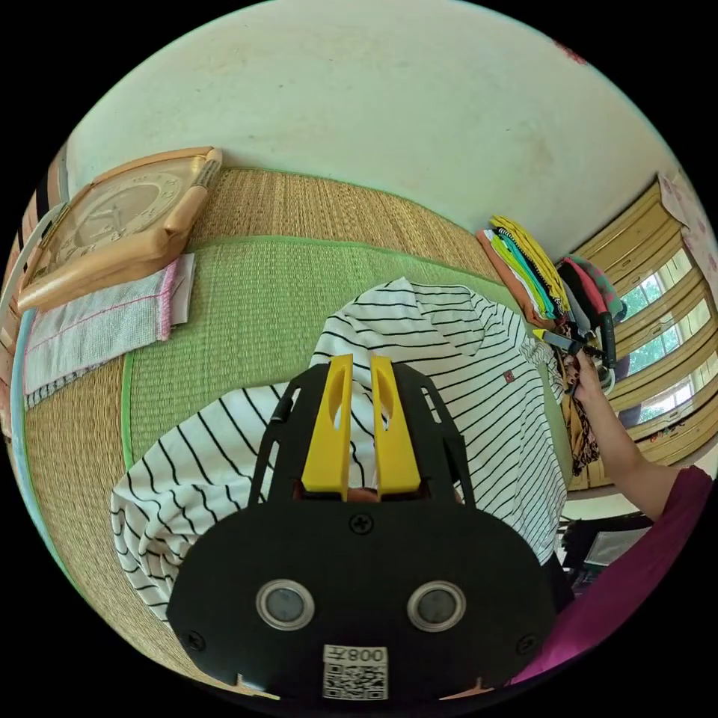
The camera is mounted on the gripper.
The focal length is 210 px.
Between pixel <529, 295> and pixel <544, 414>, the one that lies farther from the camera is pixel <529, 295>.
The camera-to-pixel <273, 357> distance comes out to 20.2 centimetres.
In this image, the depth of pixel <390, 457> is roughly 7.0 centimetres.
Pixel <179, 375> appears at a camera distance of 15.4 centimetres.
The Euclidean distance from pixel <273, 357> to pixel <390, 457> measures 17.1 centimetres.
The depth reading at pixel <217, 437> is 14.7 centimetres.
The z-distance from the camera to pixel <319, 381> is 10.2 centimetres.
